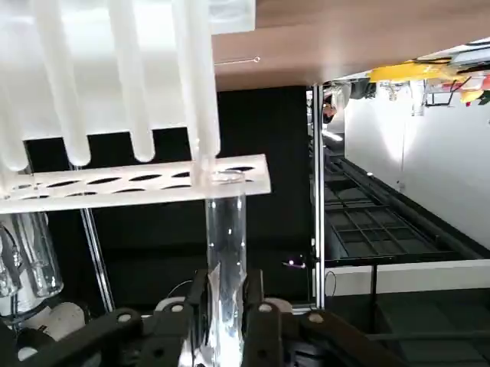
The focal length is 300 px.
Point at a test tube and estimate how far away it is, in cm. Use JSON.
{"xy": [225, 200], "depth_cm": 12.9}
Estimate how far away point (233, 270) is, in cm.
13.5
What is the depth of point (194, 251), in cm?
154.8
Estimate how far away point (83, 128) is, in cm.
12.1
